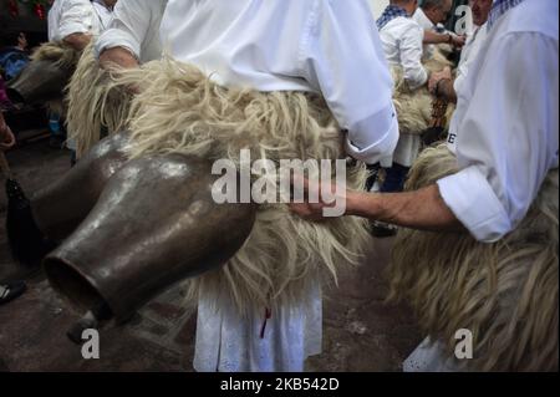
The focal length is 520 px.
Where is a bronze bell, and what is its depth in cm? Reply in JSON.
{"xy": [148, 234], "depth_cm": 87.5}
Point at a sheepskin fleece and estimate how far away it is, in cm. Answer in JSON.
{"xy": [484, 280], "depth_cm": 97.6}
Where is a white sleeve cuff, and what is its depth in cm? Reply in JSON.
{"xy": [476, 204], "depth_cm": 90.4}
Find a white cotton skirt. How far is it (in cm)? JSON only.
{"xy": [250, 339], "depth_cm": 131.1}
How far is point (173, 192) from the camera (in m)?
0.911
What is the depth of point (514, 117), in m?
0.859
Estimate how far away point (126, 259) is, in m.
0.846
